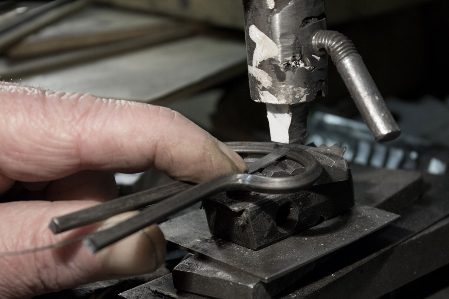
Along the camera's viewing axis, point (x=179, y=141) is nine inches out.
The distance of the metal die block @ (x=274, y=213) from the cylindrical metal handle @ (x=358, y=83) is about two inches.
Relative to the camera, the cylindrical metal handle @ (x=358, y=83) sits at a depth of eight inches.
